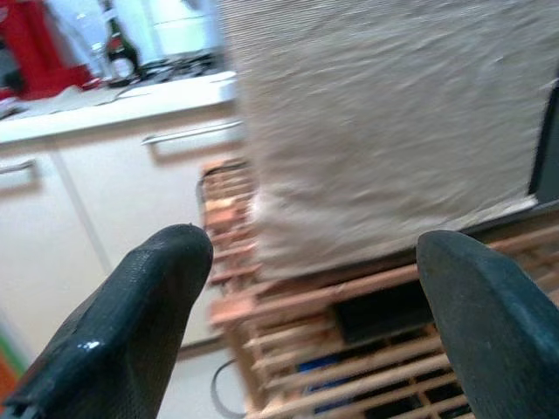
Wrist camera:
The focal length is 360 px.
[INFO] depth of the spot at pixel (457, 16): 30.1 centimeters
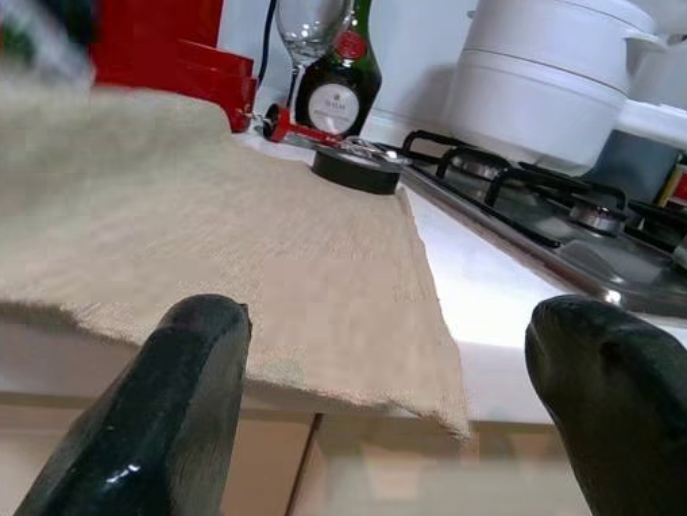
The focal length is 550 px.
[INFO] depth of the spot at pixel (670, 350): 7.2 centimeters
